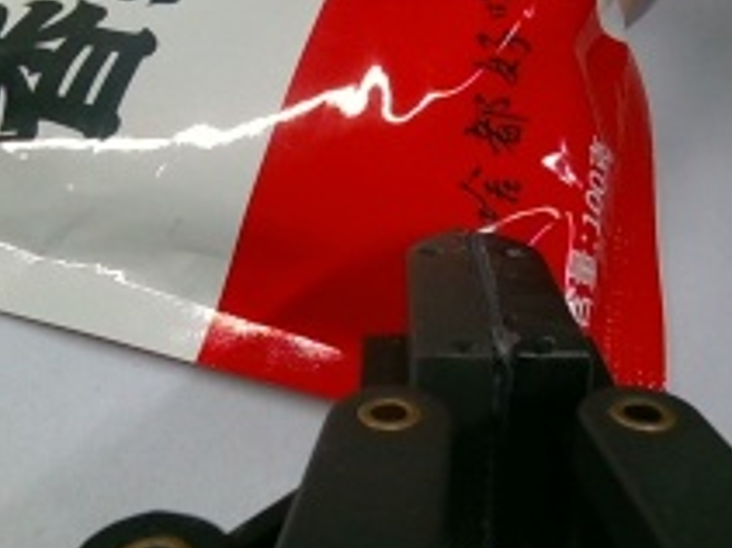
[request] How far from the camera would you say the red sauce packet at (227, 81) is (mm)?
[reply] 115 mm.
[request] Work out how far the red sauce packet at (227, 81) is from the spot at pixel (147, 490). Use mm.
[reply] 60 mm.
[request] Which is nearer in depth, the spot at pixel (296, 546) or the spot at pixel (147, 490)?
[reply] The spot at pixel (296, 546).
[request] What distance is the spot at pixel (695, 383) from the camera at (mm)?
[reply] 115 mm.
[request] What's the distance to the spot at pixel (289, 296) from the camera position (mm)?
[reply] 97 mm.
